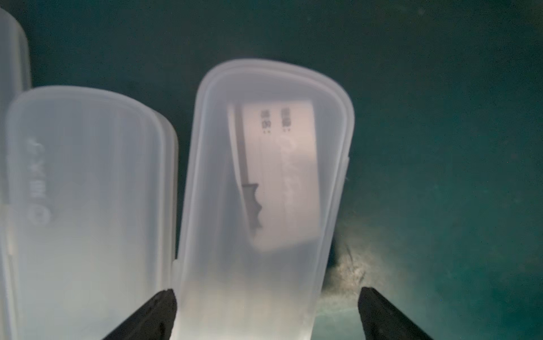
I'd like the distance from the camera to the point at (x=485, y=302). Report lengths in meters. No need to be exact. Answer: 0.11
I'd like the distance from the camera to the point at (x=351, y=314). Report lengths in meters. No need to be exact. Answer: 0.11
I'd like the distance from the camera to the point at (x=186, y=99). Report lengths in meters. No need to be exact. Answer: 0.10
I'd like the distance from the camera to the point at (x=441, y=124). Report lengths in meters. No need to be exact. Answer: 0.10
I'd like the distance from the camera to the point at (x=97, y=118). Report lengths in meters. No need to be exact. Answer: 0.10
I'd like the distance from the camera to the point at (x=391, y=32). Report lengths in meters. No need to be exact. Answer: 0.09
